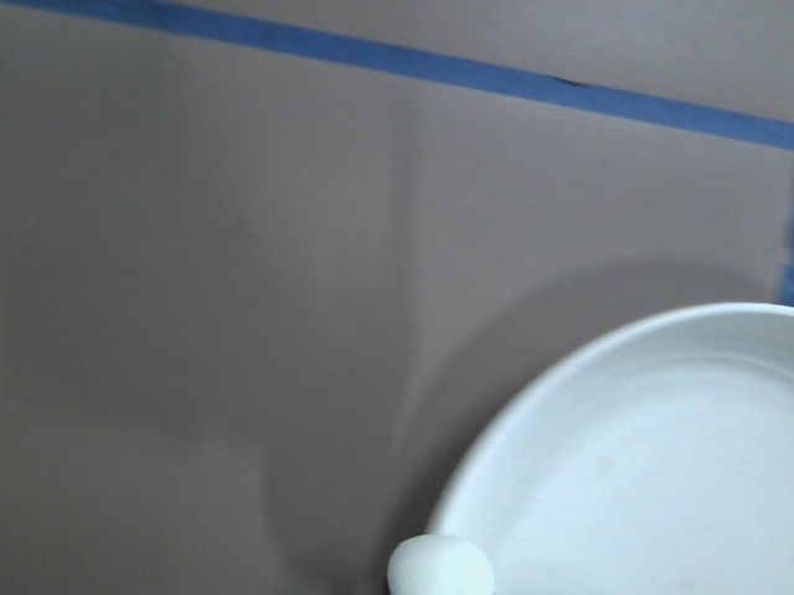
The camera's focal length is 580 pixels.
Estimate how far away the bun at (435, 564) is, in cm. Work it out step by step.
Physical span ≈ 2.7 cm
Edges: (388, 564), (490, 564)
Span in pixels = 490 − 388 = 102 px
Distance = focal length × physical span ÷ span in pixels = 580 × 2.7 ÷ 102 = 15.4 cm
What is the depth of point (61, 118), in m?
0.189
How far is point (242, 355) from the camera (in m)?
0.192
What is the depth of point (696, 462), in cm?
20.5
